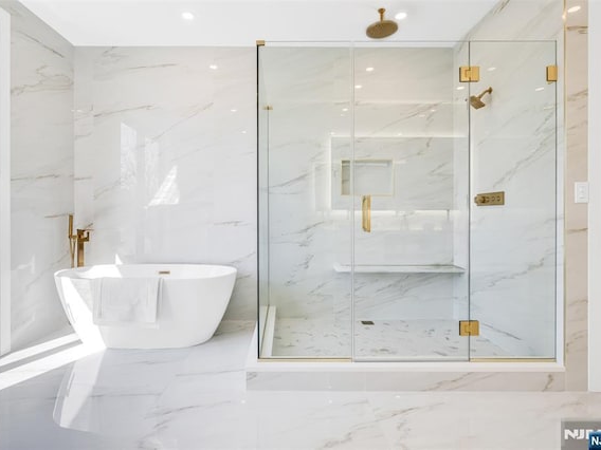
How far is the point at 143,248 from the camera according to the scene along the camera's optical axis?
3.54 m

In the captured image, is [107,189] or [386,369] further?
[107,189]

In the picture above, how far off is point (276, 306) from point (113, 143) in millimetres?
2339

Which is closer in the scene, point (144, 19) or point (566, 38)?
point (566, 38)

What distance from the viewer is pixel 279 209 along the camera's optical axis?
227 centimetres

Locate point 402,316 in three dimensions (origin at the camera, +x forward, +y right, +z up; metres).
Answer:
(2.32, 0.60, -0.54)

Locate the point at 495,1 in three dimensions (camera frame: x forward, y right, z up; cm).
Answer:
(275, 135, 155)

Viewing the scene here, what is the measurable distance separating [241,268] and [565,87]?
8.77 feet

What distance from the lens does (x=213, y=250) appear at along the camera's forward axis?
3542 mm

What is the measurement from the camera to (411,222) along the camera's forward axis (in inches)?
89.5

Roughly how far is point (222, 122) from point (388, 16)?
5.29 ft

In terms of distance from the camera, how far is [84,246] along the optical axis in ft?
11.5

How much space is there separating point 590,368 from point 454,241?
96cm

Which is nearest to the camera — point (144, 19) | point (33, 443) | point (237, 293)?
point (33, 443)

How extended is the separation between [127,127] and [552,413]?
12.2 ft

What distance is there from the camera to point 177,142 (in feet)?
11.6

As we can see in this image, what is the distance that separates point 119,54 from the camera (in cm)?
352

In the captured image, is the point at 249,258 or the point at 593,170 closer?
the point at 593,170

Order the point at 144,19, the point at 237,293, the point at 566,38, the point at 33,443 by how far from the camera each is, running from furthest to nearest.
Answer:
the point at 237,293 > the point at 144,19 > the point at 566,38 > the point at 33,443

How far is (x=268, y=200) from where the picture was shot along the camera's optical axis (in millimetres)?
2283

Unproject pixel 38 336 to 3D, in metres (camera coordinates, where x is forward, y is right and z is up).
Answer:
(3.04, -2.08, -0.89)

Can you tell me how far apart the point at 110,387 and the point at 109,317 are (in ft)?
2.04

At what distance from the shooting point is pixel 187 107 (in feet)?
11.6
